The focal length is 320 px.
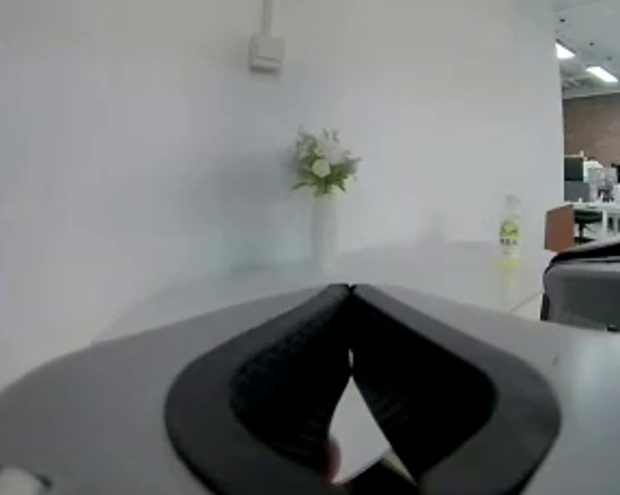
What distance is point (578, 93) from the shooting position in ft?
13.714

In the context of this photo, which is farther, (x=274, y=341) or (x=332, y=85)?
(x=332, y=85)

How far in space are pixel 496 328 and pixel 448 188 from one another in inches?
48.70

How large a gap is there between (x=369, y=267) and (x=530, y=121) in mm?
1280

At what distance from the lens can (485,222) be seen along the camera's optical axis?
4.447 ft

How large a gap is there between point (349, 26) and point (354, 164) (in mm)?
470

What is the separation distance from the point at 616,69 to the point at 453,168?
5.557m

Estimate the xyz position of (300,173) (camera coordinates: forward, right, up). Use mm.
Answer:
(786, -26, 179)

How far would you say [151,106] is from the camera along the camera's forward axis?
69.4 cm

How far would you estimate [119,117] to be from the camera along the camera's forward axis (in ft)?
2.199

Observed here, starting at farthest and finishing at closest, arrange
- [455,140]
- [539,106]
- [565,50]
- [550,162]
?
[565,50] > [550,162] > [539,106] > [455,140]

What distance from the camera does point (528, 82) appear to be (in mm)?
1347

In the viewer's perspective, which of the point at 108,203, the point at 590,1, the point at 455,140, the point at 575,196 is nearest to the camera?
the point at 108,203

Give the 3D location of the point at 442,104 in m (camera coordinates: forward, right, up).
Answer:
(1.087, 0.509, 0.525)

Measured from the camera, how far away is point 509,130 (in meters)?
1.323

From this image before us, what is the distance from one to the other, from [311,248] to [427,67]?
0.780 meters

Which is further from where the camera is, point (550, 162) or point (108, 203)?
point (550, 162)

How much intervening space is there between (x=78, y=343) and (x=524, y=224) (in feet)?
6.176

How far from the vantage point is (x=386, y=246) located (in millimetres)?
1111

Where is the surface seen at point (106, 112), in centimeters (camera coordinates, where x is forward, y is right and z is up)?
(65.5, -48.2, 27.7)

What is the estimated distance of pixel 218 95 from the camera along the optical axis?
750 millimetres

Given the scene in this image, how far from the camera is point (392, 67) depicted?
95.0cm

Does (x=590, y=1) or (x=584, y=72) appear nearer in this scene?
(x=590, y=1)
